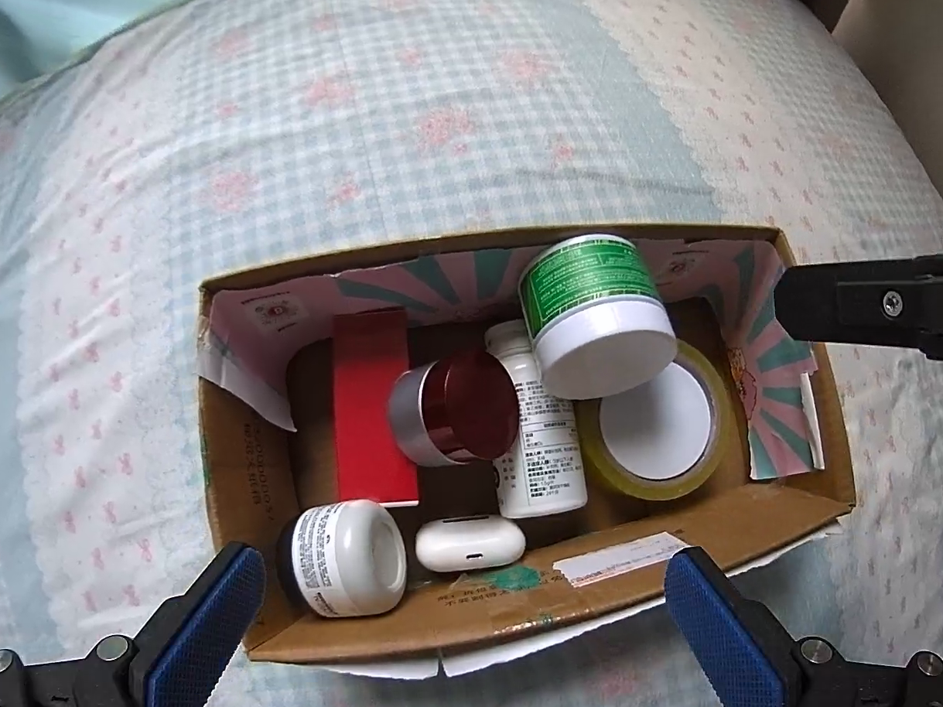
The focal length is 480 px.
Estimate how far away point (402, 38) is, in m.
0.34
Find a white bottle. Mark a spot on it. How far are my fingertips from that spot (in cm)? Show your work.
Where the fingertips would meet: at (464, 537), depth ≈ 13.1 cm
White bottle: at (541, 479), depth ≈ 24.0 cm
Ahead = object depth - fingertip depth = 24.0 - 13.1 = 10.9 cm
Right of the fingertips ≈ 3.9 cm
Down from the fingertips ≈ -0.1 cm
Straight-line distance = √(ahead² + right² + down²) = √(10.9² + 3.9² + (-0.1)²) = 11.6 cm
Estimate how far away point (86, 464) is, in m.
0.27
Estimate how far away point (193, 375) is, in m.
0.28
